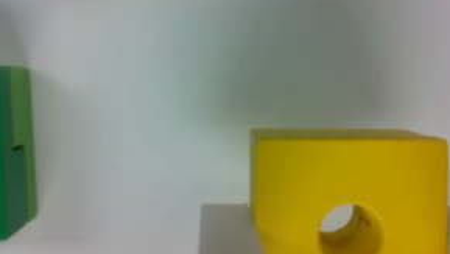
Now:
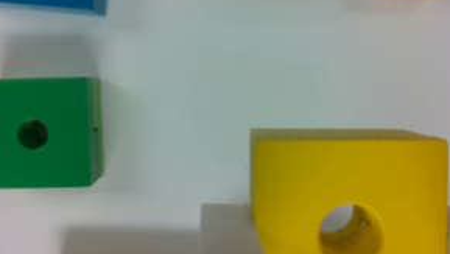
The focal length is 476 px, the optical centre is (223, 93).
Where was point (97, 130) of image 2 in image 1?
[22, 148]
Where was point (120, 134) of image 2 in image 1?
[62, 154]
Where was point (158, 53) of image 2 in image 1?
[117, 31]
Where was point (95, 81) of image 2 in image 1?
[19, 74]
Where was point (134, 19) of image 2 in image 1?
out of view
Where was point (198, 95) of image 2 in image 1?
[179, 94]
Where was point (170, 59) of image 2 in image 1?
[136, 40]
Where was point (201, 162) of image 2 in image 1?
[185, 194]
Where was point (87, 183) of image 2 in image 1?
[4, 234]
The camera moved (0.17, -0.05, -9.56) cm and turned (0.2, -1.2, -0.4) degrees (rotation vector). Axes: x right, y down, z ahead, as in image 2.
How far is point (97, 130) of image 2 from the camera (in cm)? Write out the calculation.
Match in image 1: (22, 148)
Lens distortion: small
With the camera's turn undone = (22, 148) rotated by (-0.2, 1.2, 0.4) degrees = (33, 148)
Shift in x = 33 - 97 = -64 px
Pixels from centre = 33 - 223 = -190 px
Depth = (focal length · move right - pixels from centre · move ahead) / shift = (476 · 0.17 - (-190) · (-9.56)) / (-64) = (80.92 - 1816.4) / (-64) = -1735.48 / (-64) = 27.1 cm
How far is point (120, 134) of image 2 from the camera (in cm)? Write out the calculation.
Match in image 1: (62, 154)
Lens distortion: small
With the camera's turn undone = (62, 154) rotated by (-0.2, 1.2, 0.4) degrees = (73, 154)
Shift in x = 73 - 120 = -47 px
Pixels from centre = 73 - 223 = -150 px
Depth = (focal length · move right - pixels from centre · move ahead) / shift = (476 · 0.17 - (-150) · (-9.56)) / (-47) = (80.92 - 1434) / (-47) = -1353.08 / (-47) = 28.8 cm
